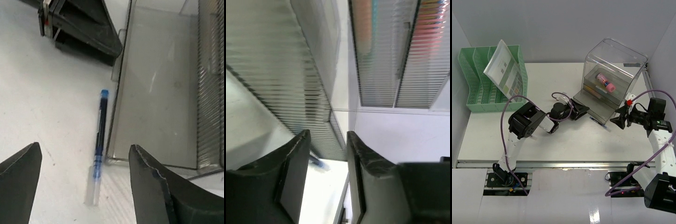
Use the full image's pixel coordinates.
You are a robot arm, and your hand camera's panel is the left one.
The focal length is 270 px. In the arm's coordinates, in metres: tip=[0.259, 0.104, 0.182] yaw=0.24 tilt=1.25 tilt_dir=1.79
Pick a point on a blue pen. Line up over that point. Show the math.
Blue pen: at (100, 135)
Going straight down, the gripper lands at: (79, 187)
Gap right in the image ≈ 0.023 m
Gap up in the image ≈ 0.062 m
Image right, in the arm's axes = (cos(yaw), sin(yaw)) = (cos(0.24), sin(0.24)) = (0.971, 0.238)
Image up, in the arm's axes = (-sin(yaw), cos(yaw)) = (-0.238, 0.971)
Move = gap right × image right + gap up × image up = 0.023 × (0.971, 0.238) + 0.062 × (-0.238, 0.971) = (0.008, 0.066) m
Target = tip + move = (0.259, 0.104) + (0.008, 0.066) = (0.267, 0.170) m
Distance to move = √(0.008² + 0.066²) = 0.066 m
Lined up before moving (within 0.02 m)? 0.066 ≥ 0.02, so no
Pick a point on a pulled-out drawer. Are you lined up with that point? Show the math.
Pulled-out drawer: at (164, 90)
Going straight down, the gripper lands at: (79, 187)
Gap right in the image ≈ 0.107 m
Gap up in the image ≈ 0.124 m
Image right, in the arm's axes = (cos(yaw), sin(yaw)) = (cos(0.24), sin(0.24)) = (0.971, 0.238)
Image up, in the arm's axes = (-sin(yaw), cos(yaw)) = (-0.238, 0.971)
Move = gap right × image right + gap up × image up = 0.107 × (0.971, 0.238) + 0.124 × (-0.238, 0.971) = (0.074, 0.146) m
Target = tip + move = (0.259, 0.104) + (0.074, 0.146) = (0.333, 0.250) m
Distance to move = √(0.074² + 0.146²) = 0.164 m
Lined up (within 0.02 m)? 0.164 ≥ 0.02, so no
